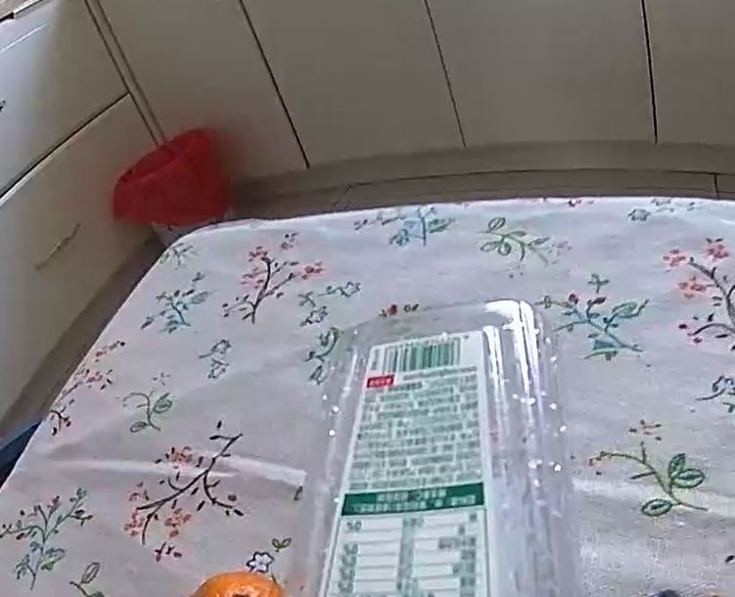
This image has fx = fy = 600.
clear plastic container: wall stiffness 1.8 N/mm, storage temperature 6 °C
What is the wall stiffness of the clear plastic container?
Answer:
The wall stiffness of the clear plastic container is 1.8 N/mm.
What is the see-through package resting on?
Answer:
A table with a floral cloth
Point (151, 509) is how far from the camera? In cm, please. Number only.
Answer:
20.6
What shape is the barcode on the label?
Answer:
Rectangular
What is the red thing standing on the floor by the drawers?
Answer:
A bin with a red liner
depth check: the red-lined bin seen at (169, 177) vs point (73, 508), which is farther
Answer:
red-lined bin seen at (169, 177)
